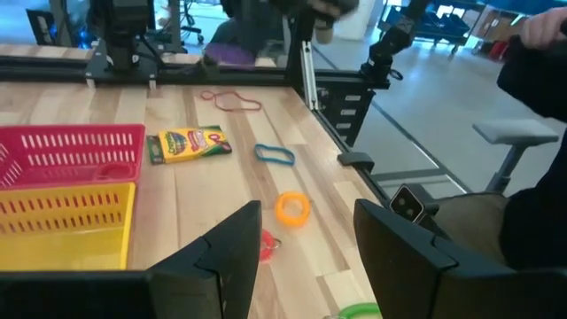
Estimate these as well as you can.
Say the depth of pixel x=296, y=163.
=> Somewhere near 45.4 centimeters.
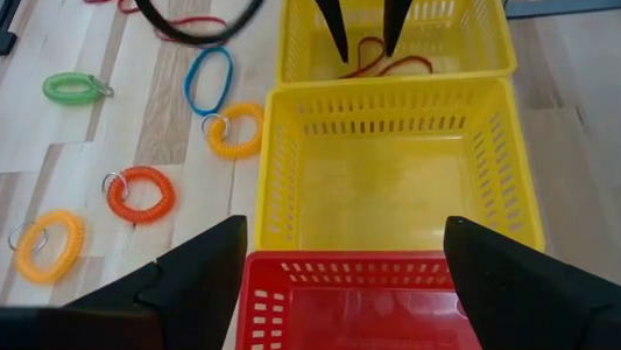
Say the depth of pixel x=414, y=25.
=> Somewhere near 32.1 centimeters.
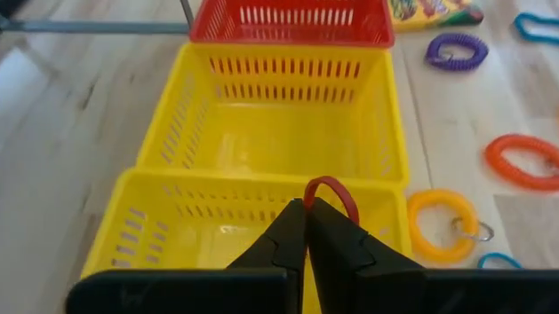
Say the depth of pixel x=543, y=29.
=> Somewhere near 29.2 centimeters.
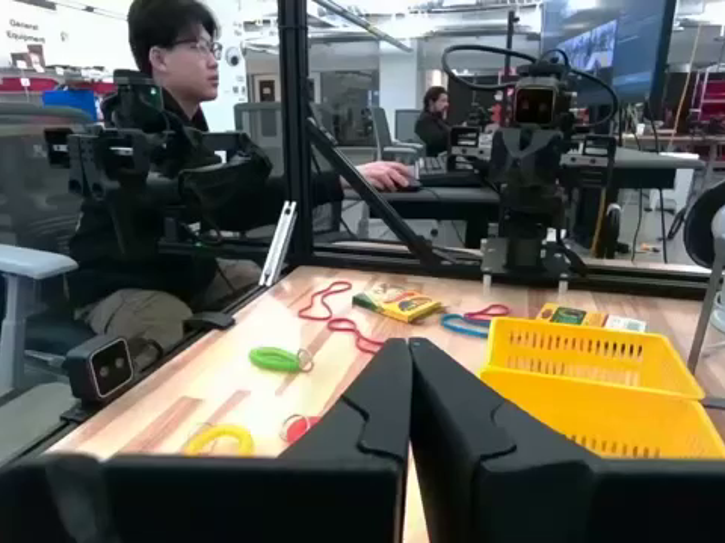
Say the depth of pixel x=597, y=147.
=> Somewhere near 54.3 centimeters.
